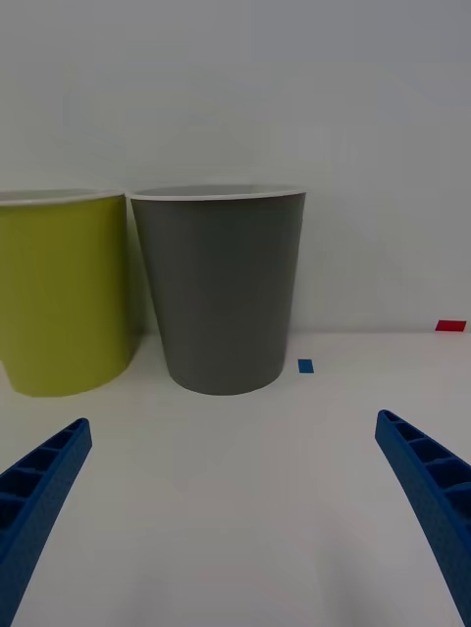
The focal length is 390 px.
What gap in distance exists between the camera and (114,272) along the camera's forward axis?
45.3 centimetres

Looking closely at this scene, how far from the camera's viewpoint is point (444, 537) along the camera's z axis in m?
0.098

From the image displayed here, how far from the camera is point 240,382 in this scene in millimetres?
453

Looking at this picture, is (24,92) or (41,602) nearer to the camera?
(41,602)

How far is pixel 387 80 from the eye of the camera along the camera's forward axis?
0.462 m

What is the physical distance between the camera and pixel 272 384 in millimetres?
479

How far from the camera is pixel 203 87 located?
1.538 ft

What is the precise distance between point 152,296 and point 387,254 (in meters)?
0.342

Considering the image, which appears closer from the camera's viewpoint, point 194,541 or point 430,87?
point 194,541

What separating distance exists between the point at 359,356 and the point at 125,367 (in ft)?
1.065

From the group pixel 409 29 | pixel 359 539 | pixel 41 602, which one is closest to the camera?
pixel 41 602

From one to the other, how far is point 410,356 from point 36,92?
598 mm

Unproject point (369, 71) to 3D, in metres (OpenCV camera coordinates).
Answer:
(0.163, -0.293, 0.458)

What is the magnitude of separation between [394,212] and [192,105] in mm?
305

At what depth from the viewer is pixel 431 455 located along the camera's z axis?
4.98 inches

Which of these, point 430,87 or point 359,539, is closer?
point 359,539

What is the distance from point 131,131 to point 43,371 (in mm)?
318

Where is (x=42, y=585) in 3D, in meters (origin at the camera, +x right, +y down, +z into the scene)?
(-0.128, 0.182, 0.255)

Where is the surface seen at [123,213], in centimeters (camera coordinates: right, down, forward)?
(-13.2, -12.0, 45.5)

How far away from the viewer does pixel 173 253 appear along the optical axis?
1.257ft

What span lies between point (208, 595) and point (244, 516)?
0.211 feet

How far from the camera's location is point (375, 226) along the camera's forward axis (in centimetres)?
54.2

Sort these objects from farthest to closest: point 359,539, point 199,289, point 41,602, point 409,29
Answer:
point 409,29
point 199,289
point 359,539
point 41,602
